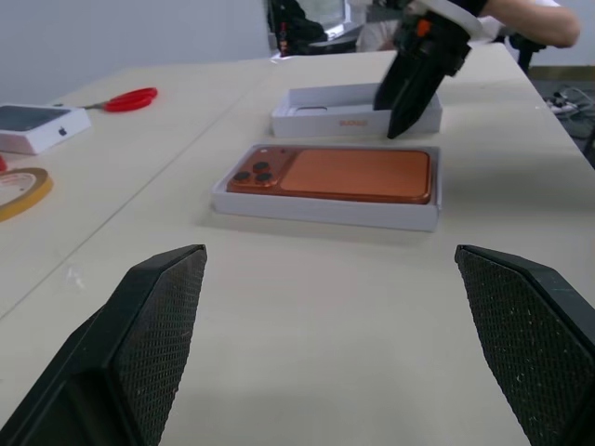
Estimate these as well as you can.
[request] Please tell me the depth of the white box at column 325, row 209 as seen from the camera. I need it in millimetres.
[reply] Around 265 mm.
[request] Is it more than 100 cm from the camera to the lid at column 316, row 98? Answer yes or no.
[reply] No.
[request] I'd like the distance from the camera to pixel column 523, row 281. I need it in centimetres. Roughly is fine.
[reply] Around 7 cm.
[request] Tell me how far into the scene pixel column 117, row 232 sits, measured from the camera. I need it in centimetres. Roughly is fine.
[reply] Around 29 cm.
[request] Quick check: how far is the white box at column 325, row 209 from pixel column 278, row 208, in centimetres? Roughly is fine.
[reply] Around 4 cm.
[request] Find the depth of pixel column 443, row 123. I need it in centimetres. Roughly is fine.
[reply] Around 38 cm.
